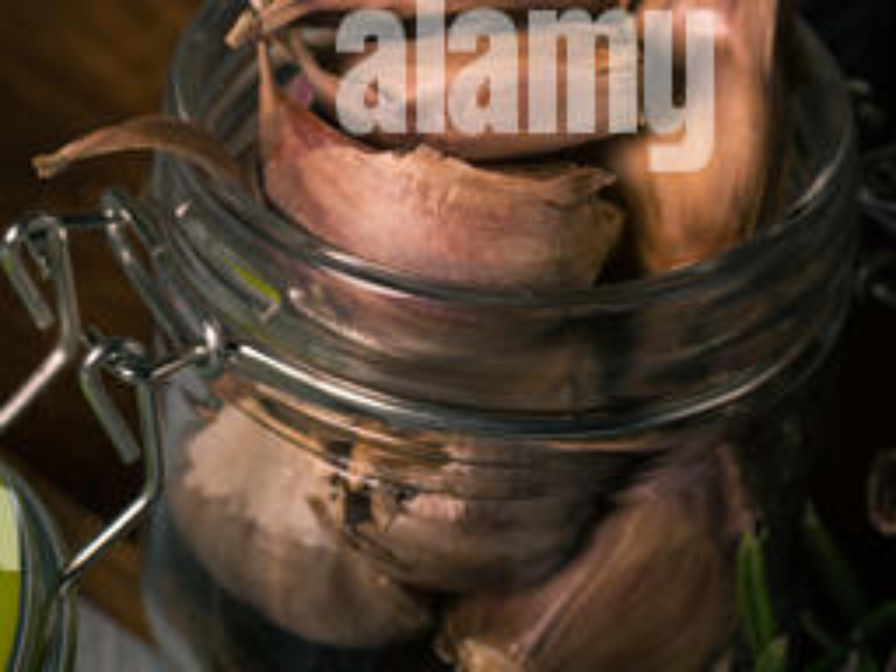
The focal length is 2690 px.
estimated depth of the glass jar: 282 millimetres
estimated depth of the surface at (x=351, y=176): 275 millimetres
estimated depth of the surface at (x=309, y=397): 282 millimetres
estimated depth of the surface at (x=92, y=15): 385 millimetres
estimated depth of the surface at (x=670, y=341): 275 millimetres
